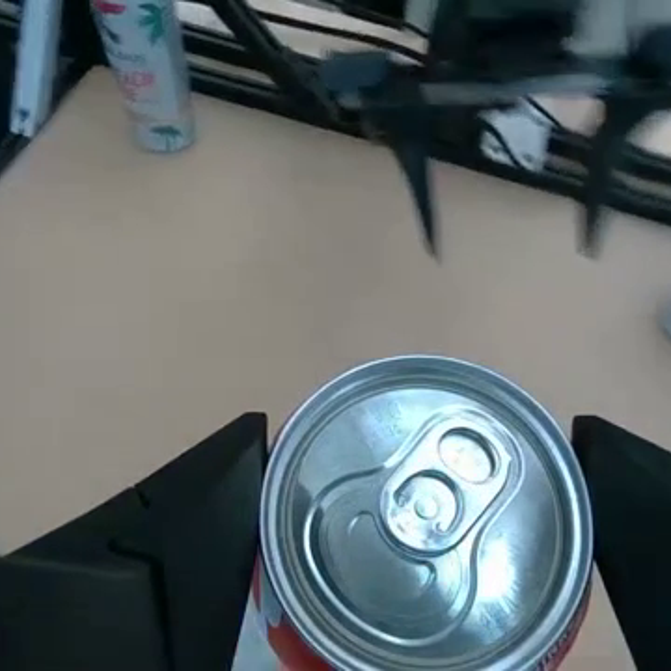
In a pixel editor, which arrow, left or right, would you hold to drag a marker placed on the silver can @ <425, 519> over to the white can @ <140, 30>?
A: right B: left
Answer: B
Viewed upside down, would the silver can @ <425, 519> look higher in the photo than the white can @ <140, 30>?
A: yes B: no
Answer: A
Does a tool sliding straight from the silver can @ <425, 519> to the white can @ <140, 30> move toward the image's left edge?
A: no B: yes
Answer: B
